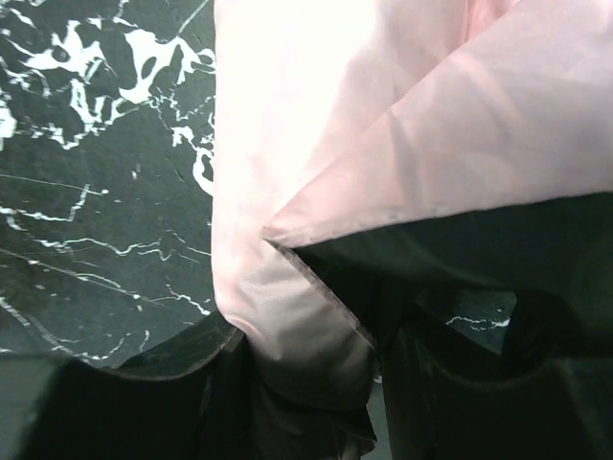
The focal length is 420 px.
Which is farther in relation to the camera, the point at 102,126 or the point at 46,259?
the point at 46,259

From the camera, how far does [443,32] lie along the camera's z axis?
0.084 m

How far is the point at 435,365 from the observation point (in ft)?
0.225

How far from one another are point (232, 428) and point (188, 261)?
0.108 m

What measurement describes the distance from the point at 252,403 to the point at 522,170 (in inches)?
3.03

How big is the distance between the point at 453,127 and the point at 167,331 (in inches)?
6.25

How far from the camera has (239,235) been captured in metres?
0.092

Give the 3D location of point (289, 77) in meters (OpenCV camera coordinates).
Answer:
(-0.003, -0.031, 0.085)

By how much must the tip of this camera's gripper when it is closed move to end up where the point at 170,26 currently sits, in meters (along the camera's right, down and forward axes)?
(-0.058, -0.095, 0.008)

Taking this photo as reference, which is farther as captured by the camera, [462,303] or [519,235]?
[462,303]

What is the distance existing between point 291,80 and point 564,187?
5.6 cm

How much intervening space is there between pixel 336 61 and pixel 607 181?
0.180ft

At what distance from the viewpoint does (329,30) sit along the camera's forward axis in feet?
0.265

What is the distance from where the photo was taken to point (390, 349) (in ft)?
0.325

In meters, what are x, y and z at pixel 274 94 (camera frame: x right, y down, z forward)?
(-0.006, -0.028, 0.087)

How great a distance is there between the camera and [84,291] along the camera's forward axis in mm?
199

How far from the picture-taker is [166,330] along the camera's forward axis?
18.7cm

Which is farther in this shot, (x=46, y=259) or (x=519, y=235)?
(x=46, y=259)

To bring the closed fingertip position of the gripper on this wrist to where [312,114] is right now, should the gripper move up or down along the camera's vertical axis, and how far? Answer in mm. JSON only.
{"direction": "up", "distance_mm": 42}

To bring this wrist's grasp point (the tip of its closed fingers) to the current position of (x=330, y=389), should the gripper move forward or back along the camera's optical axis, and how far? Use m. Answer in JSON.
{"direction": "back", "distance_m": 0.049}

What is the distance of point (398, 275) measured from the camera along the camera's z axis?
0.256ft

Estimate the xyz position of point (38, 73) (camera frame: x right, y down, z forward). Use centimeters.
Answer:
(-11.3, -6.7, 18.2)

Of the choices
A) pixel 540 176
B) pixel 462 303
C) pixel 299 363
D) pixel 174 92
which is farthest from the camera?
pixel 174 92

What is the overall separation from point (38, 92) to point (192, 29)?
0.262 ft

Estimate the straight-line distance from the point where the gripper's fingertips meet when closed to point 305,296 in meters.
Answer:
0.063

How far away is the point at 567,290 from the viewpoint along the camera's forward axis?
0.251 ft

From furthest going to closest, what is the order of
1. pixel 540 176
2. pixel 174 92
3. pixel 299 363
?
pixel 174 92 → pixel 299 363 → pixel 540 176
